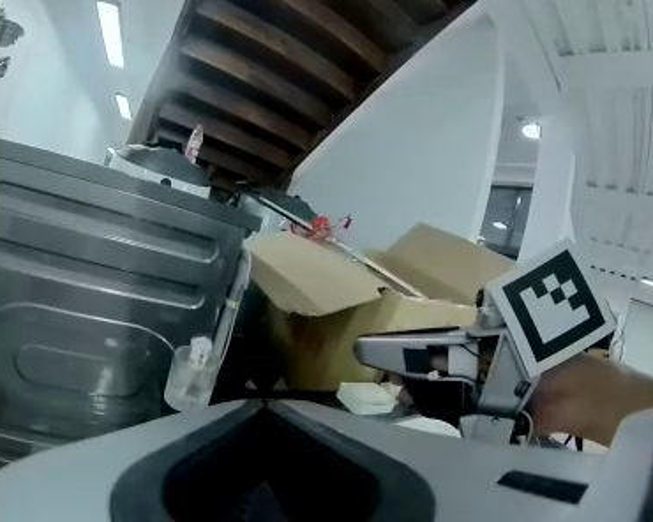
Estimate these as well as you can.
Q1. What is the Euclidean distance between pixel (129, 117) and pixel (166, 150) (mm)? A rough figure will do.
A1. Roughly 4760 millimetres.

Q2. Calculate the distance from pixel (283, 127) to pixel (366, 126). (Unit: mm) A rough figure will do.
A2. Roughly 660 millimetres.

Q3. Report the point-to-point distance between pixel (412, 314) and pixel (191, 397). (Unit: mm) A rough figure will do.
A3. Roughly 493 millimetres.

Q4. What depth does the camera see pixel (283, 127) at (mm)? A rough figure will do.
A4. Roughly 2021 millimetres.

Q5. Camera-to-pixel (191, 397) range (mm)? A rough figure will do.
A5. Roughly 302 millimetres.

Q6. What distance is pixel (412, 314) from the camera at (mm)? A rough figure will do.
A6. Roughly 614 millimetres.

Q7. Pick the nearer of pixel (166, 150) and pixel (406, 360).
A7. Pixel (406, 360).

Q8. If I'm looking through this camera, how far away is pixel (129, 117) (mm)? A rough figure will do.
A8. Roughly 3947 millimetres.

